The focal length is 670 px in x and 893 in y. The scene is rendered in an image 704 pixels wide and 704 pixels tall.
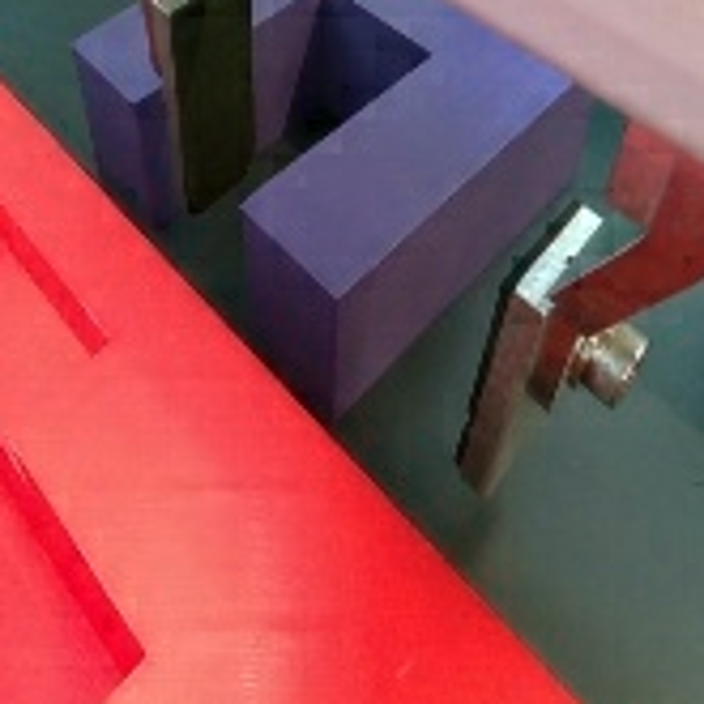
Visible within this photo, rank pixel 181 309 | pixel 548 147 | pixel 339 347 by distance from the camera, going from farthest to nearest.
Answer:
pixel 548 147, pixel 339 347, pixel 181 309

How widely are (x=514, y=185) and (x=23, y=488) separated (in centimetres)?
12.6

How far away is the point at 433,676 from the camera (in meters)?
0.07

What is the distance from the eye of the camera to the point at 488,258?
0.18 meters

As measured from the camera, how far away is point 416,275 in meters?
0.15

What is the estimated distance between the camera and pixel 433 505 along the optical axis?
14.4cm

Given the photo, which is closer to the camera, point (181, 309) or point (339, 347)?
point (181, 309)

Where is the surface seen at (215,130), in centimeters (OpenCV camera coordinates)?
(-3.3, -4.0, 16.4)

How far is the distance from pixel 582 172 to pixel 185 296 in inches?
5.74

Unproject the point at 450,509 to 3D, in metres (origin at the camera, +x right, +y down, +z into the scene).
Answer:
(0.021, 0.025, 0.143)

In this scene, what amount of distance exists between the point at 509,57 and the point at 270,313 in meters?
0.08

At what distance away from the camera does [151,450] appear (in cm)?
8.2

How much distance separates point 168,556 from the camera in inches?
2.96

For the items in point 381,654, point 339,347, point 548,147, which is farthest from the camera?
point 548,147

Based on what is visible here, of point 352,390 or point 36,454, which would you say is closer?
point 36,454

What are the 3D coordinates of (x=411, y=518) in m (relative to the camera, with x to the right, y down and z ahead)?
(0.013, 0.027, 0.142)

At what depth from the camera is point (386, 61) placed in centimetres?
19.0

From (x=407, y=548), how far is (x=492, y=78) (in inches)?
4.71

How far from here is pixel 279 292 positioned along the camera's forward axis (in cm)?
14.7

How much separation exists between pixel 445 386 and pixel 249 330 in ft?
0.16

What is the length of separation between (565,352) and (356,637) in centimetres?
5.7

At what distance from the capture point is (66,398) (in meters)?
0.09
